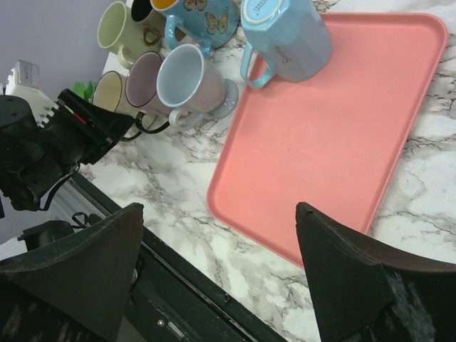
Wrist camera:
**Question:** The pink tray at column 318, row 142 is the destination. Which way should the butterfly mug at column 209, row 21 be pushed: left or right?
a: left
b: right
**Answer:** b

**Question:** If the robot picked up the butterfly mug and carried it over to the pink tray at column 318, row 142, would it move up or down in the image?
a: up
b: down
**Answer:** b

